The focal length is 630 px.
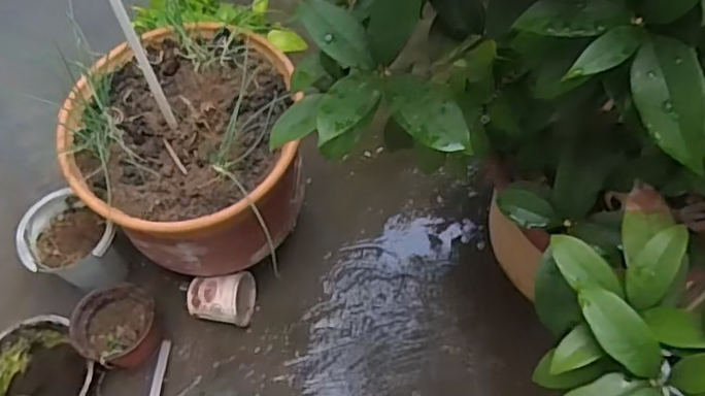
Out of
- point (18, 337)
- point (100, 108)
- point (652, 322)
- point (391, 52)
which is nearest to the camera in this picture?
point (652, 322)

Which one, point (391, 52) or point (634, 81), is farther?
point (391, 52)

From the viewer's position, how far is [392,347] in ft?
4.297

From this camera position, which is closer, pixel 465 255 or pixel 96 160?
pixel 96 160

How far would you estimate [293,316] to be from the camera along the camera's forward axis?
4.483 feet

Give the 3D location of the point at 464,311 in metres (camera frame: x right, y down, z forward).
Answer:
(0.235, 0.239, 1.327)

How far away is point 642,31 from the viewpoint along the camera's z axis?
0.360 metres

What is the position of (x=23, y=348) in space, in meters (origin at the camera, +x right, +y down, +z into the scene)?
(-0.689, 0.314, 1.321)

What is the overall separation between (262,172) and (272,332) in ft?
1.300

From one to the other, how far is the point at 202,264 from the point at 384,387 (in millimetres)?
435

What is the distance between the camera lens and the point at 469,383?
4.081 feet

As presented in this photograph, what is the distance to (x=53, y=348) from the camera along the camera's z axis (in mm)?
1335

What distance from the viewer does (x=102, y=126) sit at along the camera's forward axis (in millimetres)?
1148

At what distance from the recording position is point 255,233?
1211 mm

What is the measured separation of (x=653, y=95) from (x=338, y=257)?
44.29 inches

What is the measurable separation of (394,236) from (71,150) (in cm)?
69.0

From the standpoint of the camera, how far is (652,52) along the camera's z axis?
0.358 m

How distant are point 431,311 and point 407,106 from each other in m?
0.978

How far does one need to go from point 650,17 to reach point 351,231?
1131 millimetres

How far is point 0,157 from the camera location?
154.6cm

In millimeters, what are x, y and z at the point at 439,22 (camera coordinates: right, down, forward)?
(67, -134, 482)

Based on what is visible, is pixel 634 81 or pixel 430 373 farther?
pixel 430 373

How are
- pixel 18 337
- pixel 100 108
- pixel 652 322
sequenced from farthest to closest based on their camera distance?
pixel 18 337, pixel 100 108, pixel 652 322
